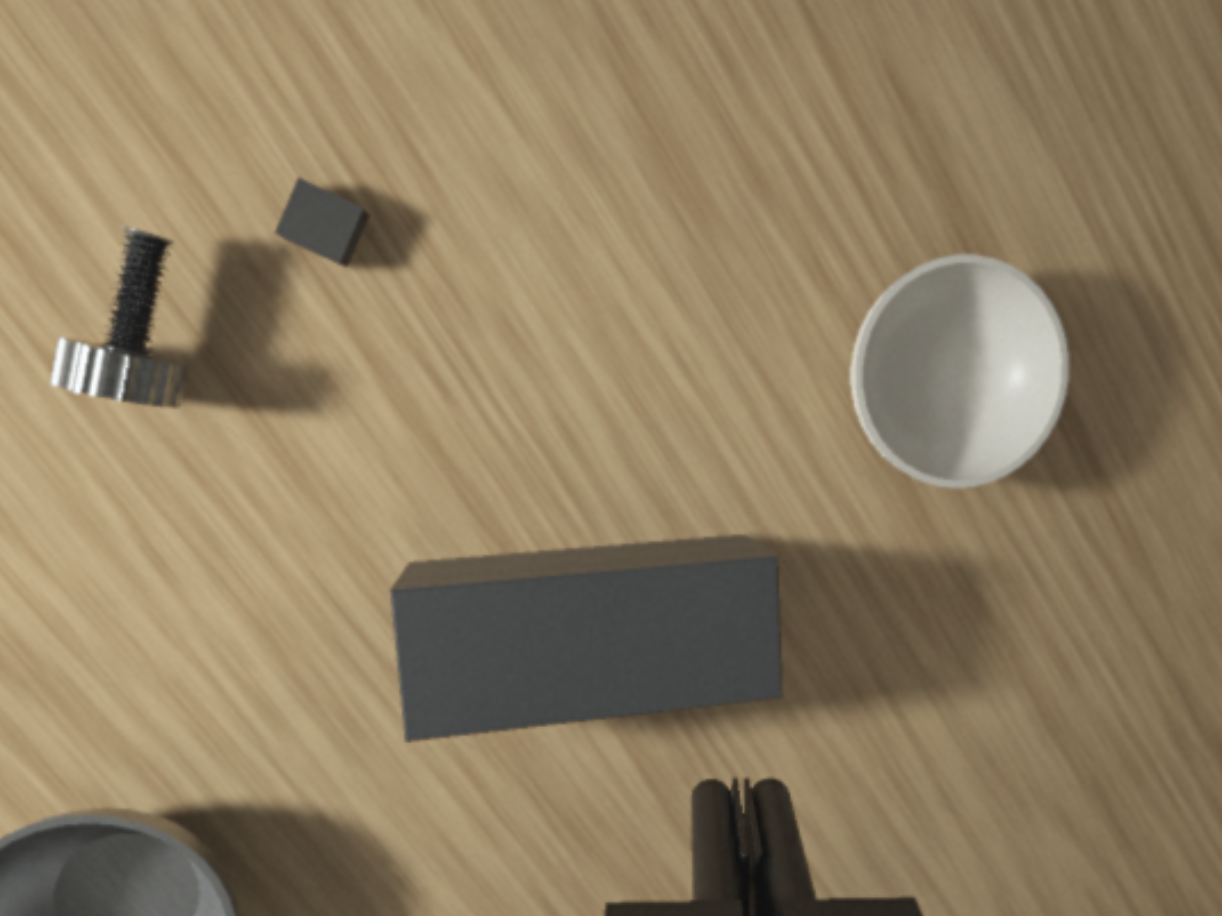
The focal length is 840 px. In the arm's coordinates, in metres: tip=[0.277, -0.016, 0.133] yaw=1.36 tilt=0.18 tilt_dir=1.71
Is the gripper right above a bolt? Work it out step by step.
Bolt: pixel (126, 346)
Spot straight below the gripper: (622, 588)
Gap right in the picture ≈ -0.166 m
Gap up in the picture ≈ 0.087 m
Picture right, in the arm's axes = (cos(yaw), sin(yaw)) = (cos(1.36), sin(1.36)) = (0.209, 0.978)
Picture up, in the arm's axes = (-sin(yaw), cos(yaw)) = (-0.978, 0.209)
Move = gap right × picture right + gap up × picture up = -0.166 × (0.209, 0.978) + 0.087 × (-0.978, 0.209) = (-0.120, -0.144) m
Goal = tip + move = (0.277, -0.016) + (-0.120, -0.144) = (0.157, -0.160) m
Distance to move = √((-0.120)² + (-0.144)²) = 0.187 m
Lined up (within 0.02 m)? 0.187 ≥ 0.02, so no
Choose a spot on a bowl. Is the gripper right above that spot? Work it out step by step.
Bowl: pixel (960, 371)
Spot straight below the gripper: (622, 588)
Gap right in the picture ≈ 0.155 m
Gap up in the picture ≈ 0.077 m
Picture right, in the arm's axes = (cos(yaw), sin(yaw)) = (cos(1.36), sin(1.36)) = (0.209, 0.978)
Picture up, in the arm's axes = (-sin(yaw), cos(yaw)) = (-0.978, 0.209)
Move = gap right × picture right + gap up × picture up = 0.155 × (0.209, 0.978) + 0.077 × (-0.978, 0.209) = (-0.043, 0.168) m
Goal = tip + move = (0.277, -0.016) + (-0.043, 0.168) = (0.234, 0.152) m
Distance to move = √((-0.043)² + 0.168²) = 0.173 m
Lined up (within 0.02 m)? 0.173 ≥ 0.02, so no
